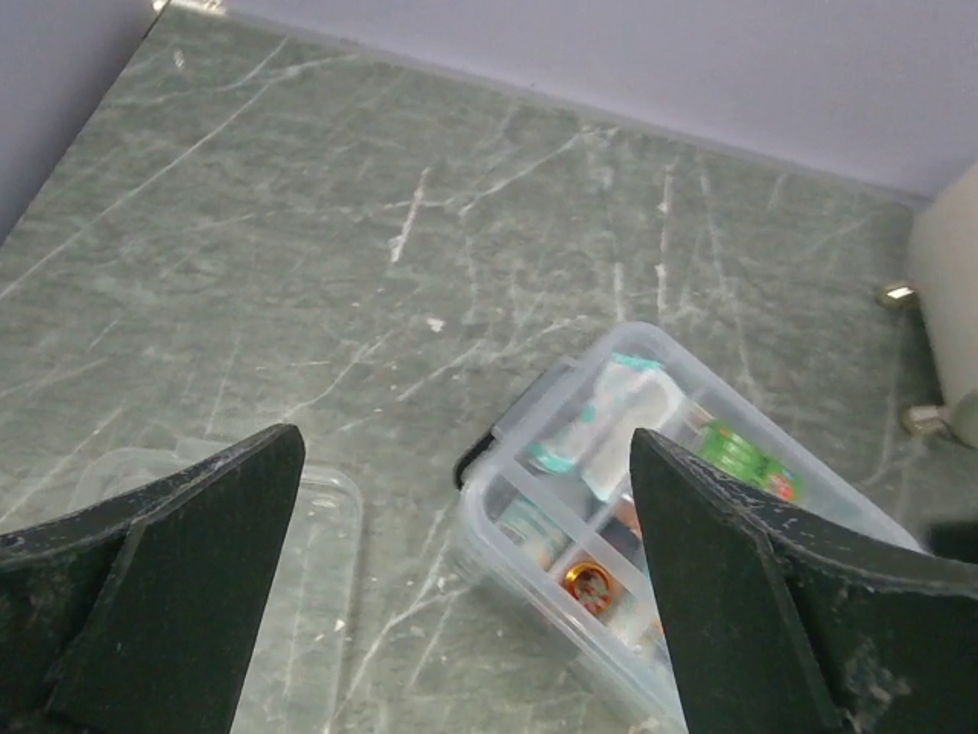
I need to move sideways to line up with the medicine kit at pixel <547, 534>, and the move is 2.8 cm to the right.
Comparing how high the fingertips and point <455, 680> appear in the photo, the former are higher.
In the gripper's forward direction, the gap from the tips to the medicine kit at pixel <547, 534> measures 4.7 cm.
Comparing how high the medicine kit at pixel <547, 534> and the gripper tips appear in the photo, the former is lower.
